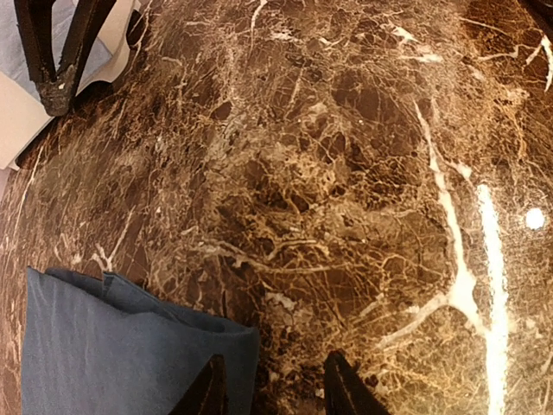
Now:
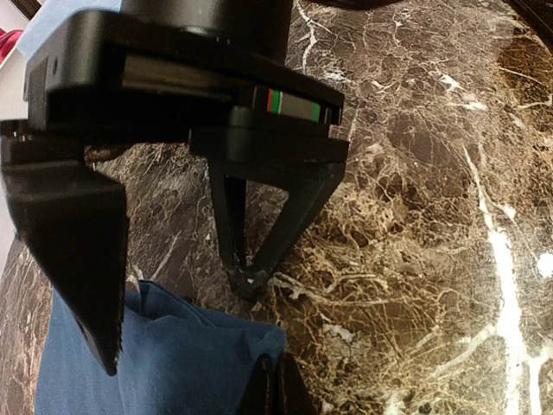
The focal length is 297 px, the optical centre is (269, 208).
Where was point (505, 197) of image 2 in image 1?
[459, 155]
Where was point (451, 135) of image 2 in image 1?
[401, 90]
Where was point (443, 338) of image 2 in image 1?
[389, 307]
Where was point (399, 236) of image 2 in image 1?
[341, 199]
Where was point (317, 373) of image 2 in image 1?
[262, 343]
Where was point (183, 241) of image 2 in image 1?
[137, 216]
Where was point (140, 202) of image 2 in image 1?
[99, 181]
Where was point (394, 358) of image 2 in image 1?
[337, 327]
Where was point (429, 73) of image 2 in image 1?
[381, 26]
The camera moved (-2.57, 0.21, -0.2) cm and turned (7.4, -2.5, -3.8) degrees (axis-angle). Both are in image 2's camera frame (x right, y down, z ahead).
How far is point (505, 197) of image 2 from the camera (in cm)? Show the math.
Same point in image 1: (459, 155)
Lens distortion: too large to triangulate
Depth by eye ≈ 12.4 cm
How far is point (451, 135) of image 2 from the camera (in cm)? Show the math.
Same point in image 1: (401, 90)
Lens distortion: too large to triangulate
Depth by eye ≈ 15.3 cm
